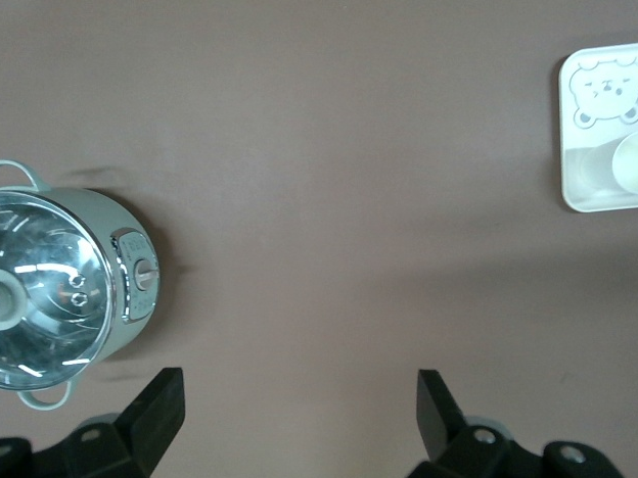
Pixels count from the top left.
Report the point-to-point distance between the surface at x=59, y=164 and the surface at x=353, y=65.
I get 0.451 metres.
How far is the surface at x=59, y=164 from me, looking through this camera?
The camera is 0.585 metres from the surface at x=59, y=164.
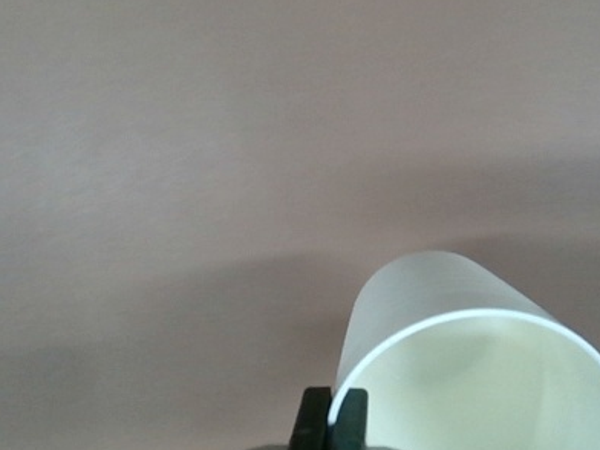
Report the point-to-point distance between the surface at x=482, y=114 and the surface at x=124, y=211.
I get 0.180 metres.
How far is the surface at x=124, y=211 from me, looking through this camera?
The camera is 0.295 metres from the surface at x=124, y=211.
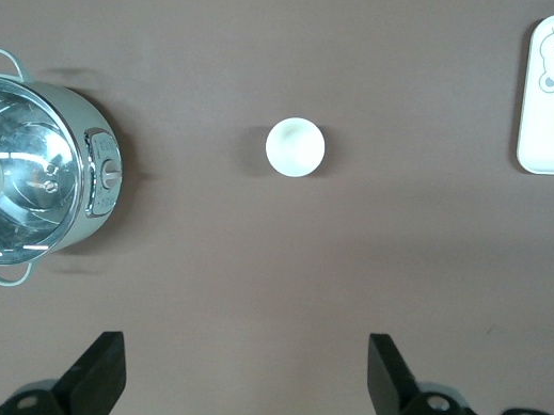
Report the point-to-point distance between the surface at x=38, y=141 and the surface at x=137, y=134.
I get 0.136 metres.
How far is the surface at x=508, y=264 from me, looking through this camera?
The camera is 0.639 metres from the surface at x=508, y=264.
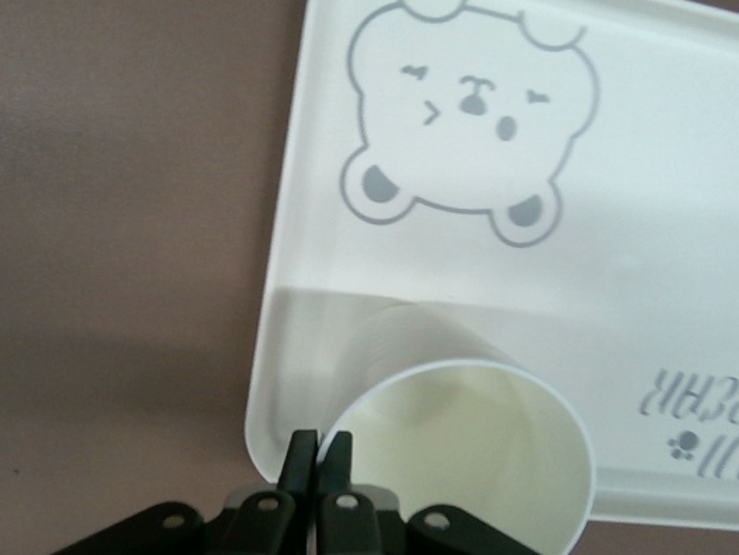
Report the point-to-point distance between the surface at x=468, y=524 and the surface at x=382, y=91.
I get 0.155 metres.
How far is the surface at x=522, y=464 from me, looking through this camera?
The camera is 0.188 metres from the surface at x=522, y=464.
